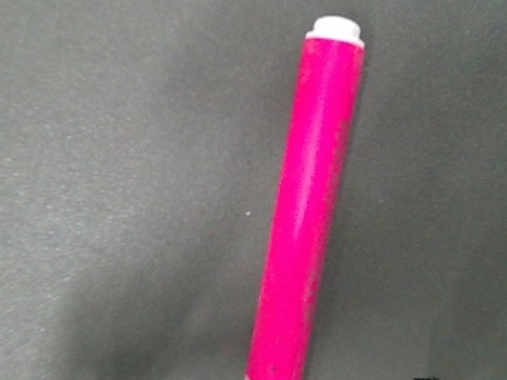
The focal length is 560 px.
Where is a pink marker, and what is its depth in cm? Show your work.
Location: (334, 50)
Edge pixels: (266, 259), (322, 269)
Size in pixels = √((322 − 266)² + (269 − 259)²) = 57 px
Physical size ≈ 1.5 cm
Distance = focal length × physical size / size in pixels = 560 × 1.5 / 57 = 14.7 cm
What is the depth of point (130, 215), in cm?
15.3
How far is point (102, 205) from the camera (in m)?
0.15
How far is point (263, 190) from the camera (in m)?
0.15
